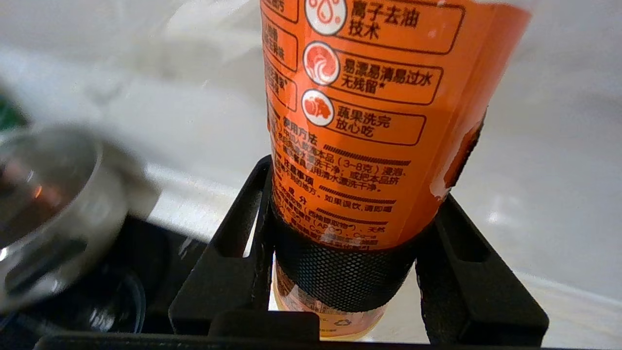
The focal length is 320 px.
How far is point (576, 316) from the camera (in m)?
0.348
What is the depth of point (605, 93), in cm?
20.2
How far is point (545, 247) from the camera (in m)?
0.313
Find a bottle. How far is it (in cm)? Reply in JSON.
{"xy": [385, 68], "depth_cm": 4.8}
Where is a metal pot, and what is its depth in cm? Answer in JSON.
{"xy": [50, 247], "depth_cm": 32.3}
